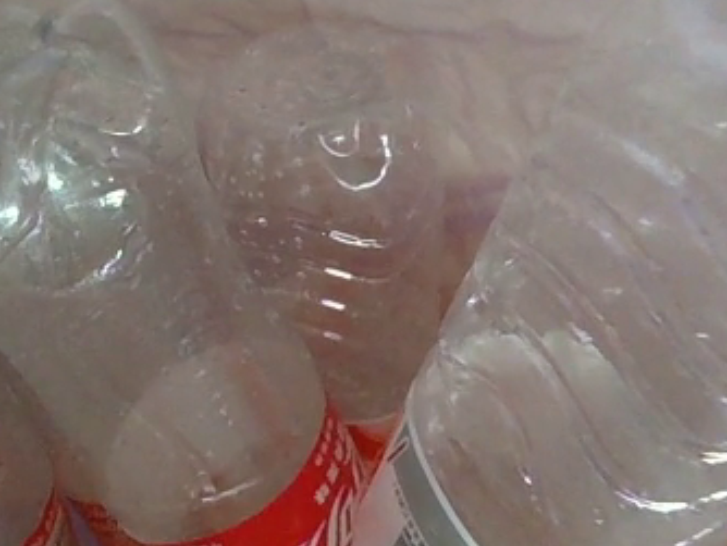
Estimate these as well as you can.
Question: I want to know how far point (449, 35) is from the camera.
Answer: 22.1 cm

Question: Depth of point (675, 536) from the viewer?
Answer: 15.3 cm

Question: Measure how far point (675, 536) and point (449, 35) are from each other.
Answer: 13.1 cm

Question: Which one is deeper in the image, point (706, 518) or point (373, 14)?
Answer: Point (373, 14)

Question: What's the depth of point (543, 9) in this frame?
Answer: 20.0 cm

